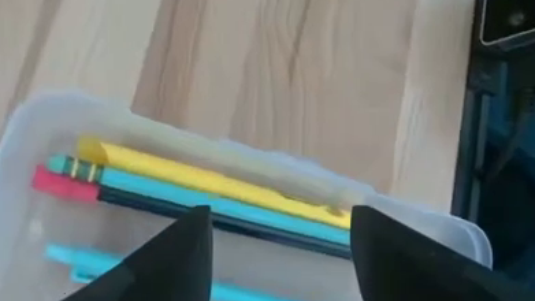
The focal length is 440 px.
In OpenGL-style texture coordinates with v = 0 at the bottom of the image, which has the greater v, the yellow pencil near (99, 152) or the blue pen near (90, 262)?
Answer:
the yellow pencil
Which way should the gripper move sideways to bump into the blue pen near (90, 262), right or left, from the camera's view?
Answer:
left
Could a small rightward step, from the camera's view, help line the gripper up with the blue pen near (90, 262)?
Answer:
no
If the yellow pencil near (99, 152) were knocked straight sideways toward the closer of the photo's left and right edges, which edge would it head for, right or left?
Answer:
left
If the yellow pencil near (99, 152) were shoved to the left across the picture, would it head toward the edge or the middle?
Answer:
the edge
